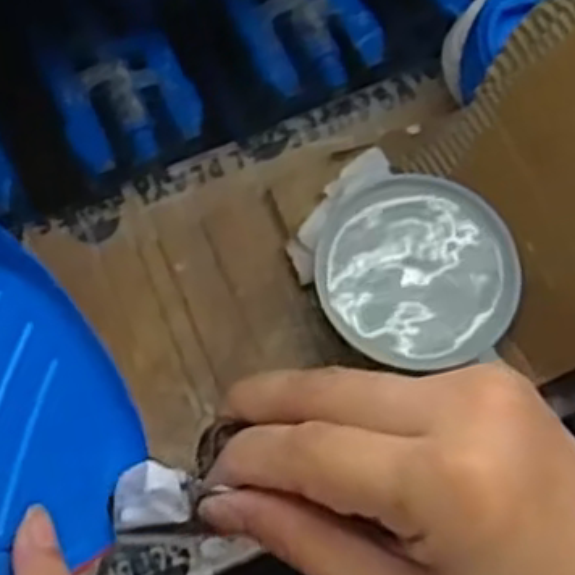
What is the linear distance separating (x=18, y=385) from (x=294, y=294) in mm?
329

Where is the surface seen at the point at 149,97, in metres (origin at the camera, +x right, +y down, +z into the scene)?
(-0.096, -0.133, 0.683)

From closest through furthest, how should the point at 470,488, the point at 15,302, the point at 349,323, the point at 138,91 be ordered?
1. the point at 470,488
2. the point at 15,302
3. the point at 349,323
4. the point at 138,91

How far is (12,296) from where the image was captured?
28.5 cm

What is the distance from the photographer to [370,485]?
0.252 metres

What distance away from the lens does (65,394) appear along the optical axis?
0.313m

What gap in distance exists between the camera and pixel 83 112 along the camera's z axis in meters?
0.676

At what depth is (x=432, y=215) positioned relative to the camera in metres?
0.582

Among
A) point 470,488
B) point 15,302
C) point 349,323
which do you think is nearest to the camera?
point 470,488

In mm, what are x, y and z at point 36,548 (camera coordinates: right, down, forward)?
(-73, 75, 289)

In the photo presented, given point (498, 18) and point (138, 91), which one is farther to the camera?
point (138, 91)

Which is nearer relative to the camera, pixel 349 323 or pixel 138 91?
pixel 349 323

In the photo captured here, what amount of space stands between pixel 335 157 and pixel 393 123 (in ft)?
0.140

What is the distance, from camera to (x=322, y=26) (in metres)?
0.692

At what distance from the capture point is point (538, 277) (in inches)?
22.88

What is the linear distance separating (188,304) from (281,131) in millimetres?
129

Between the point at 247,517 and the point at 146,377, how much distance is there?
321 millimetres

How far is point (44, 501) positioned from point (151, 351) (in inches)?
11.69

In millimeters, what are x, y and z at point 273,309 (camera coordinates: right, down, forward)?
(-9, 13, 610)

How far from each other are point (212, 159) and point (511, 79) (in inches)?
7.47

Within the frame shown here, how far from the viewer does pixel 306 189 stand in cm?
62.4

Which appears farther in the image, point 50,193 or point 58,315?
point 50,193

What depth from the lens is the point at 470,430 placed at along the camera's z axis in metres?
0.251
